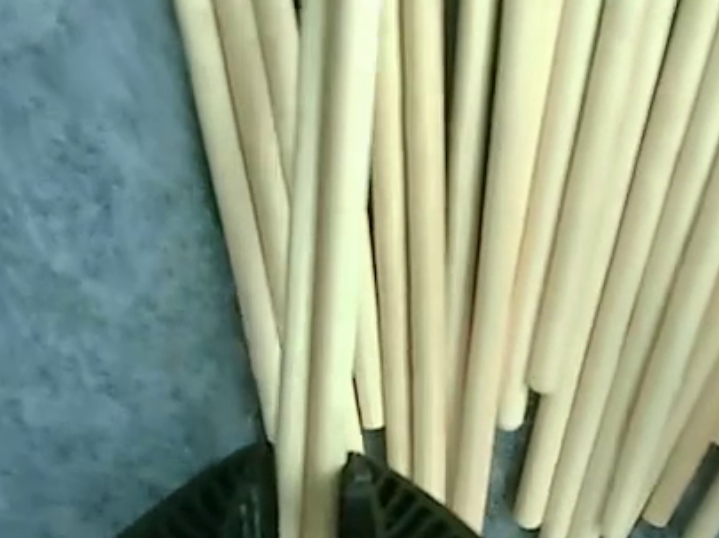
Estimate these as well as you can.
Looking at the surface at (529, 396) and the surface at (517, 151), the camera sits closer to the surface at (517, 151).
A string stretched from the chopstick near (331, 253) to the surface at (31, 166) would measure 2.1 inches.
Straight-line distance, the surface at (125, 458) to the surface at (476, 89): 3.5 inches.
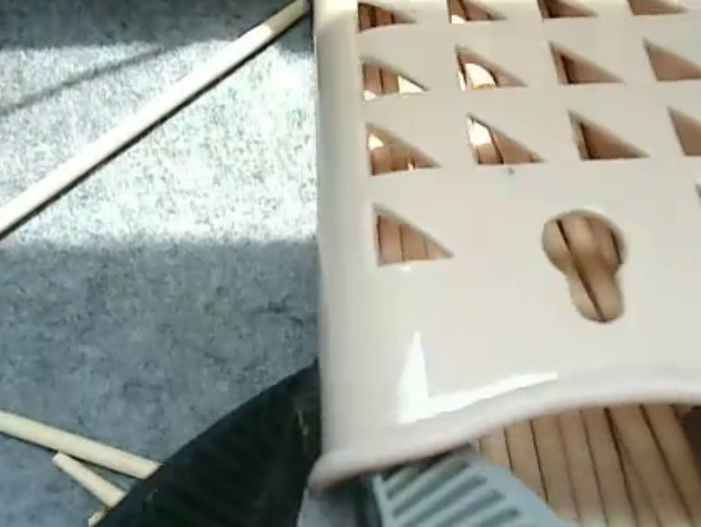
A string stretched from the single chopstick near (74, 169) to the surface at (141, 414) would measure 3.0 inches.
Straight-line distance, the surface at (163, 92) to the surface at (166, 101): 0.1 inches.
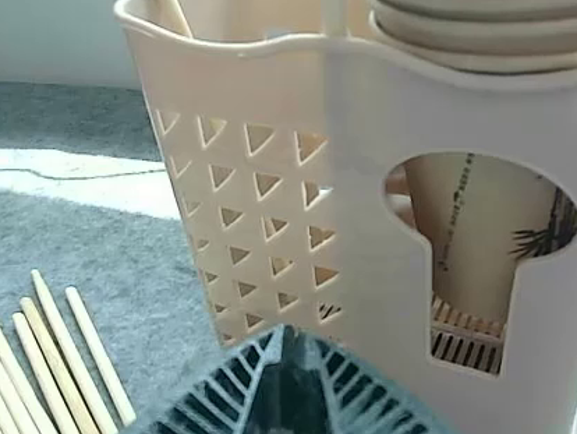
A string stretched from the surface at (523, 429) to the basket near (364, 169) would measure 4.1 inches.
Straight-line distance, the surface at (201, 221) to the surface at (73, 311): 5.4 inches.
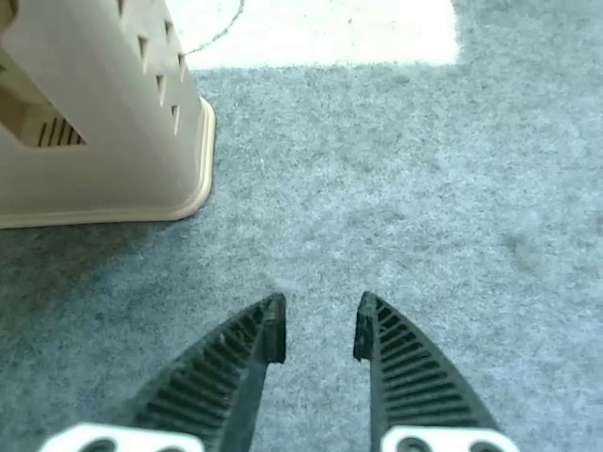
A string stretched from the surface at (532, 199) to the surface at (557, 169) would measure 0.9 inches.
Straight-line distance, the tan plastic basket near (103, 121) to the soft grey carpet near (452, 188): 5.9 inches.
